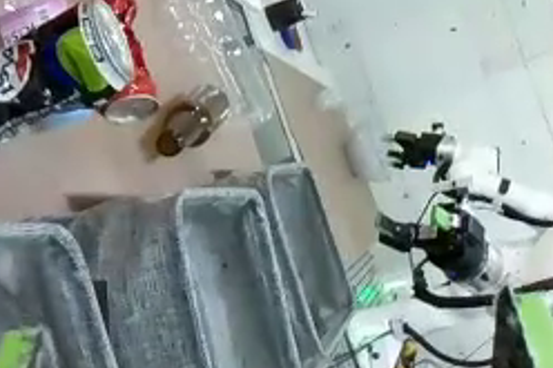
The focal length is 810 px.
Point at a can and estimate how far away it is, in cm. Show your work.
Location: (72, 63)
Endpoints: (9, 44), (46, 118)
Size in the image = sqrt((46 - 9)^2 + (118 - 44)^2) = 83 px
Physical size ≈ 4.8 cm
Depth = focal length * physical size / size in the image = 810 * 4.8 / 83 = 46.8 cm
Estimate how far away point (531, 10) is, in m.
3.263
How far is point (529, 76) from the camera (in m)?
3.245
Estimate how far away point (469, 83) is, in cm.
332.3
